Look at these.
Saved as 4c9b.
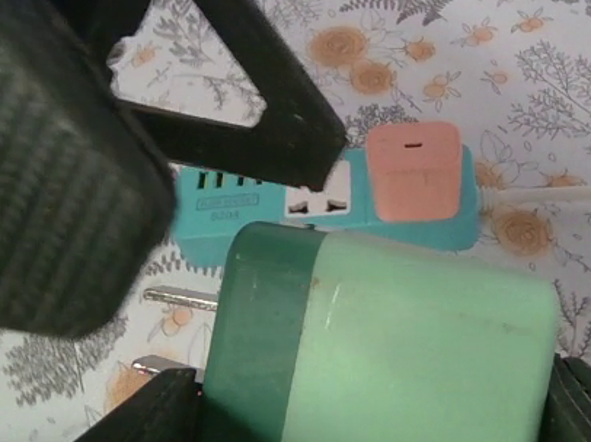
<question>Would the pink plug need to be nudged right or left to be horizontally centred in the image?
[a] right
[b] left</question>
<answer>[b] left</answer>
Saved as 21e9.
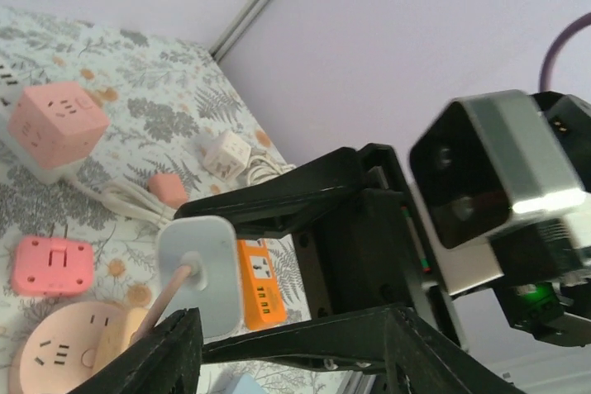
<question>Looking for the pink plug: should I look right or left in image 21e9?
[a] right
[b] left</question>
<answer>[b] left</answer>
